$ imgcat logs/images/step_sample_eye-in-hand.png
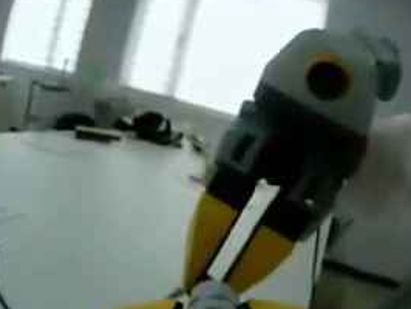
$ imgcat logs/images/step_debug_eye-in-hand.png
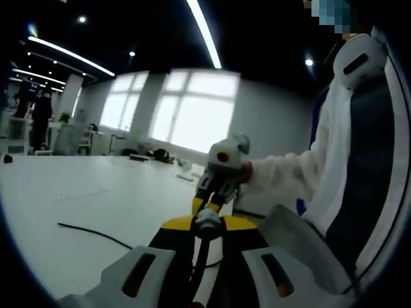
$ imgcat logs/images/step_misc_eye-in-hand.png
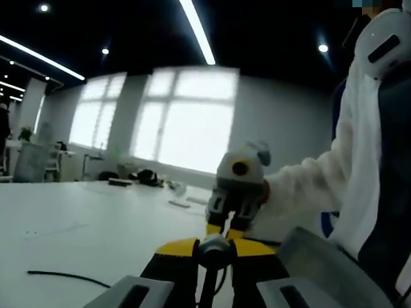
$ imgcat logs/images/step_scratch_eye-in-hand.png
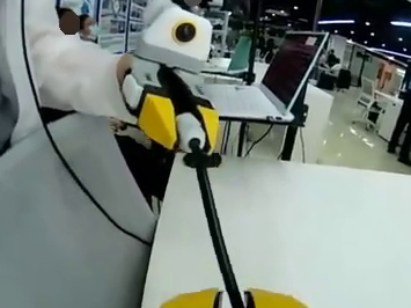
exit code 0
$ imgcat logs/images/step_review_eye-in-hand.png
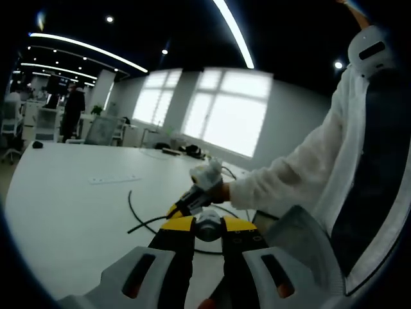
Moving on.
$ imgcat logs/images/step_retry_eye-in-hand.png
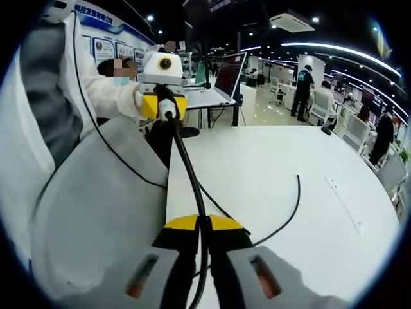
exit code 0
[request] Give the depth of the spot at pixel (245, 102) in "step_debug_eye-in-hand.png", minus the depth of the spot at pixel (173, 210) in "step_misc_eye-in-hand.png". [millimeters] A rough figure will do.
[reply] 1347
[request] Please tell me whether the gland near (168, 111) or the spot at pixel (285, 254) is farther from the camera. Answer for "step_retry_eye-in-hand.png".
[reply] spot at pixel (285, 254)
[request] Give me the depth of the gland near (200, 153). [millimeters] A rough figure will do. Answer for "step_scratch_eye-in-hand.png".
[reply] 160
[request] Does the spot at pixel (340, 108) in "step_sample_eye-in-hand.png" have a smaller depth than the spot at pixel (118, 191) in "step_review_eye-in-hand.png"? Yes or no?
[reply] yes
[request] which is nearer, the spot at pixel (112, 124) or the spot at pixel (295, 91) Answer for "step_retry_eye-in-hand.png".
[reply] spot at pixel (112, 124)
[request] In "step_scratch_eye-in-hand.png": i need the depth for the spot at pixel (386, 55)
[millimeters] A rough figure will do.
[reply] 4499
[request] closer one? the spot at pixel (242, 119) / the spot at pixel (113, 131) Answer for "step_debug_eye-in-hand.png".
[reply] spot at pixel (242, 119)
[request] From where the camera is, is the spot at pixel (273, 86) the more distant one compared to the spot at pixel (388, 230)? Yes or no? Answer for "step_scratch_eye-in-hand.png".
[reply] yes
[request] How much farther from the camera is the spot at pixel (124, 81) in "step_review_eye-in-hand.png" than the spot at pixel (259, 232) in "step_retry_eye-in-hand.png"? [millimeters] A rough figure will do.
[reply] 3796
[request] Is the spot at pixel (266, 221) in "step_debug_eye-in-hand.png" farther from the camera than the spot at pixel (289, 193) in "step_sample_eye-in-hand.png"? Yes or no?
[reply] yes
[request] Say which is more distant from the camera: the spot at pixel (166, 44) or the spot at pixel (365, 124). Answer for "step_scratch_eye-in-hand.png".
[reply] spot at pixel (365, 124)
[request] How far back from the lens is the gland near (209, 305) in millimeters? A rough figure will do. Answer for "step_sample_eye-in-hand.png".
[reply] 103
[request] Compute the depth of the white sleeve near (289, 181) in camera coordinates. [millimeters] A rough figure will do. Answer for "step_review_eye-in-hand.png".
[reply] 304
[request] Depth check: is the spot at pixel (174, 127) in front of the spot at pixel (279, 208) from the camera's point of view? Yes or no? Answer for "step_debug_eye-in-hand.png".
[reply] no
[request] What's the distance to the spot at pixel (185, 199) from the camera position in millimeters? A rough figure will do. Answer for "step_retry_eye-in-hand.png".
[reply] 353
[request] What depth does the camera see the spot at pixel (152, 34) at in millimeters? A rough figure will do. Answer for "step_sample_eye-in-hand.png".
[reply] 2727
